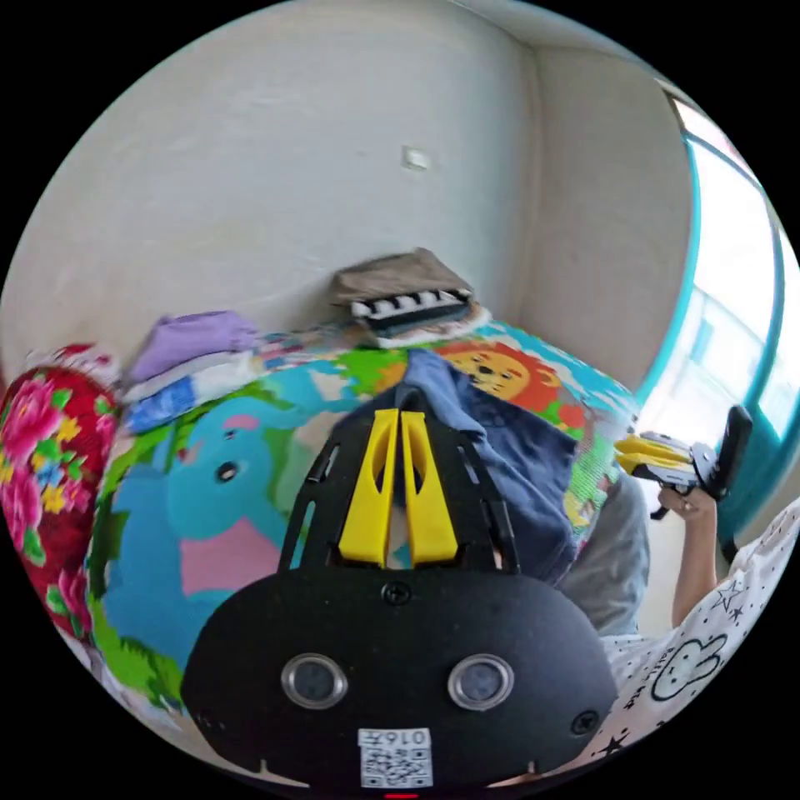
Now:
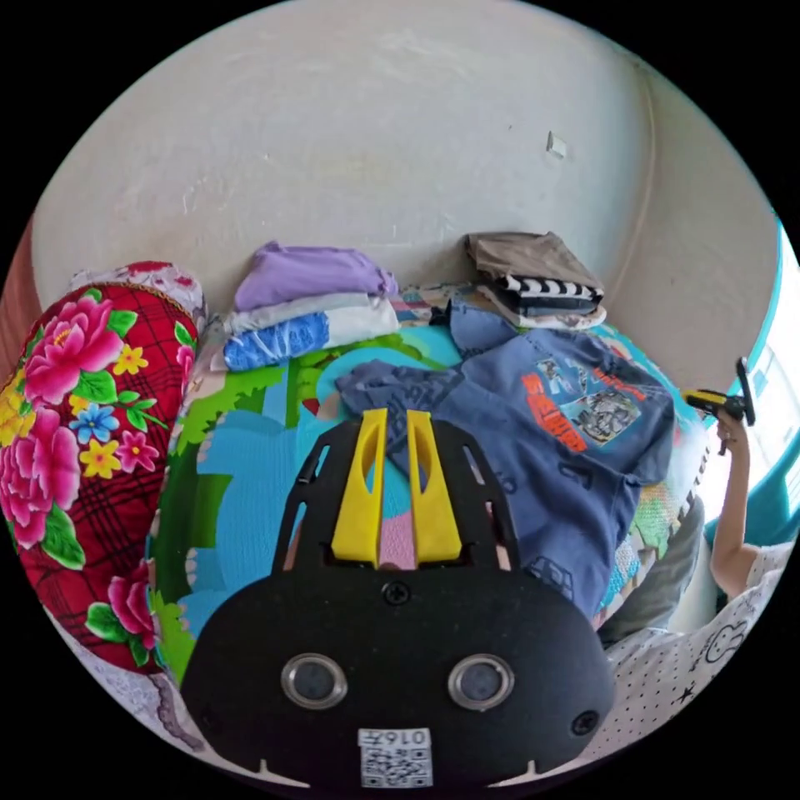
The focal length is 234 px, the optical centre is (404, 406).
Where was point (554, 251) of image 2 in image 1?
[418, 265]
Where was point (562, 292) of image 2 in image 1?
[420, 304]
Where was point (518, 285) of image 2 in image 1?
[368, 309]
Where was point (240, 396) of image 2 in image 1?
[140, 452]
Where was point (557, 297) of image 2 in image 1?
[415, 310]
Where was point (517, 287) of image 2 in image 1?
[368, 312]
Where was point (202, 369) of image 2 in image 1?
[120, 433]
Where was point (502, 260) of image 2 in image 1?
[356, 289]
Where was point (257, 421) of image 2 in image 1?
[149, 471]
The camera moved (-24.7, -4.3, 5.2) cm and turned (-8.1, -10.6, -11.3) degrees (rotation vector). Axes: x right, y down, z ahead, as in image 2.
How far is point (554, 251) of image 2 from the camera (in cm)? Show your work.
Same point in image 1: (418, 265)
Lens distortion: too large to triangulate
Depth by eye ≈ 65.8 cm
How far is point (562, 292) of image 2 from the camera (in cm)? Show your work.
Same point in image 1: (420, 304)
Lens distortion: too large to triangulate
Depth by eye ≈ 57.7 cm
